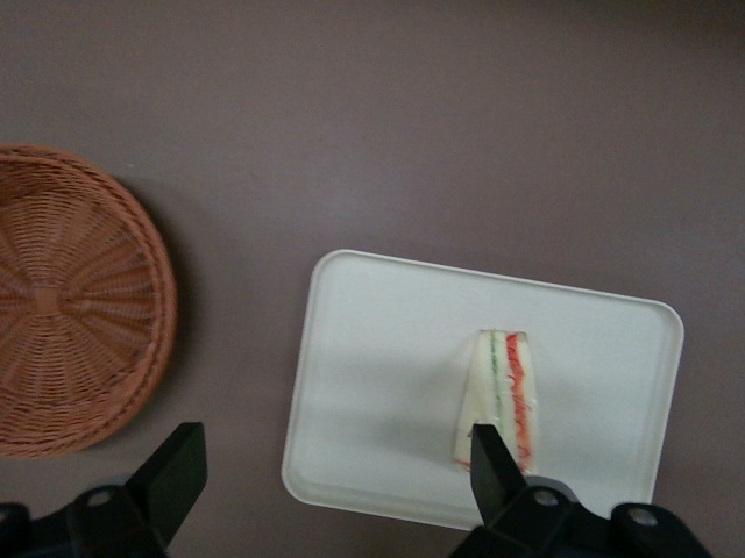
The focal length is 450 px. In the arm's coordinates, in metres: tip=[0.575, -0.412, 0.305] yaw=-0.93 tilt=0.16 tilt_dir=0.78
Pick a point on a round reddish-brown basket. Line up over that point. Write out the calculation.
Round reddish-brown basket: at (86, 276)
Where the gripper would land: (368, 333)
Gap right in the picture ≈ -0.284 m
Gap up in the picture ≈ 0.062 m
Picture right, in the arm's axes = (cos(yaw), sin(yaw)) = (cos(-0.93), sin(-0.93)) = (0.598, -0.802)
Picture up, in the arm's axes = (-sin(yaw), cos(yaw)) = (0.802, 0.598)
Move = gap right × picture right + gap up × picture up = -0.284 × (0.598, -0.802) + 0.062 × (0.802, 0.598) = (-0.120, 0.265) m
Target = tip + move = (0.575, -0.412) + (-0.120, 0.265) = (0.455, -0.147) m
Length of the move = √((-0.120)² + 0.265²) = 0.291 m
Lined up to begin with (within 0.02 m)? 0.291 ≥ 0.02, so no
